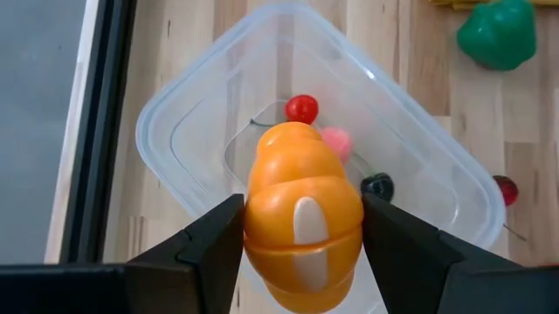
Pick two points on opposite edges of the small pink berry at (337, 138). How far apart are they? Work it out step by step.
True span ≈ 2.5 cm
Endpoints: (327, 127), (351, 153)
Apparent span = √((351 - 327)² + (153 - 127)²) = 35 px
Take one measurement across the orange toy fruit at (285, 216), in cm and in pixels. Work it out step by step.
True span ≈ 3.8 cm
Endpoints: (245, 215), (361, 220)
Apparent span = √((361 - 245)² + (220 - 215)²) = 116 px
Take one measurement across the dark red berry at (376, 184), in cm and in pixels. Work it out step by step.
True span ≈ 2.4 cm
Endpoints: (362, 180), (394, 190)
Apparent span = √((394 - 362)² + (190 - 180)²) = 34 px
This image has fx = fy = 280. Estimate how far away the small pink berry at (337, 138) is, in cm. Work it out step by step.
Depth = focal length × true span / apparent span = 280 × 2.5 / 35 = 20.0 cm
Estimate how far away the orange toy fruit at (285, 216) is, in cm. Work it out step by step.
Depth = focal length × true span / apparent span = 280 × 3.8 / 116 = 9.2 cm
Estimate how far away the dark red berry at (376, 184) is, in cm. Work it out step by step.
Depth = focal length × true span / apparent span = 280 × 2.4 / 34 = 19.8 cm
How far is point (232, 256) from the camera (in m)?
0.087
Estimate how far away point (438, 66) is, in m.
0.242
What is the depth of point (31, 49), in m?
0.980
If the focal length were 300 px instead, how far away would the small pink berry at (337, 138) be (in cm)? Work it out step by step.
Depth = focal length × true span / apparent span = 300 × 2.5 / 35 = 21.4 cm
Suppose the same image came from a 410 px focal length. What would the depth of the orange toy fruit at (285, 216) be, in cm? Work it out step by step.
Depth = focal length × true span / apparent span = 410 × 3.8 / 116 = 13.4 cm
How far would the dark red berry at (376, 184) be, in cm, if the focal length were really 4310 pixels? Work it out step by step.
Depth = focal length × true span / apparent span = 4310 × 2.4 / 34 = 304.2 cm
